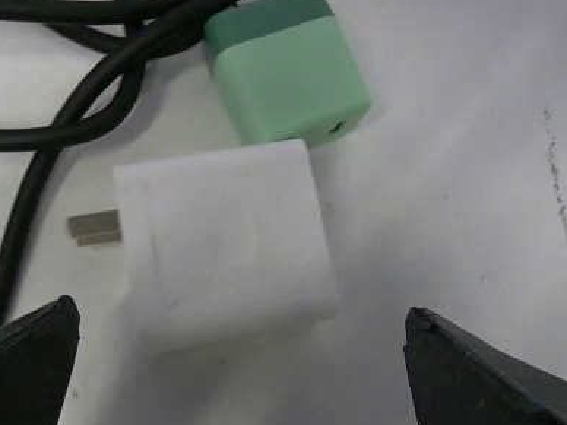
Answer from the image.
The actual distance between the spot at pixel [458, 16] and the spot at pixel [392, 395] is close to 14cm.
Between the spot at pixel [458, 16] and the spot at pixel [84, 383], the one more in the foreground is the spot at pixel [84, 383].
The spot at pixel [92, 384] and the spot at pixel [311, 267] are 8cm apart.
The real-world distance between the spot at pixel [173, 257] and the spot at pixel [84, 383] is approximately 5cm.
